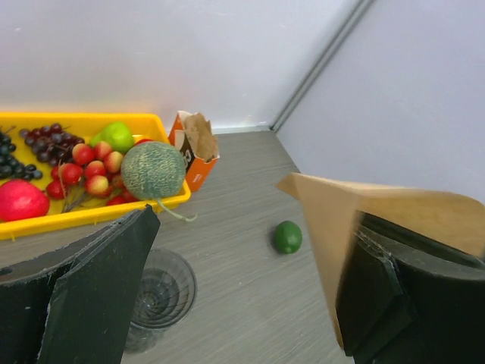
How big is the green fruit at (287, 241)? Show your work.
True size ≈ 7.6 cm
Endpoints: (287, 221), (287, 253)
Size in pixels = 253 - 221 = 32 px
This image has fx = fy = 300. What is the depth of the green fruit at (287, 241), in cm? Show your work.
Depth = focal length × true size / size in pixels = 300 × 7.6 / 32 = 71.2 cm
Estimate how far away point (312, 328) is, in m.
0.63
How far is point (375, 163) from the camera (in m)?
0.78
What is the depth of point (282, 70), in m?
0.83
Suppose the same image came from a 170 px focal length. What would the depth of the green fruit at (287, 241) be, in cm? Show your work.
Depth = focal length × true size / size in pixels = 170 × 7.6 / 32 = 40.4 cm
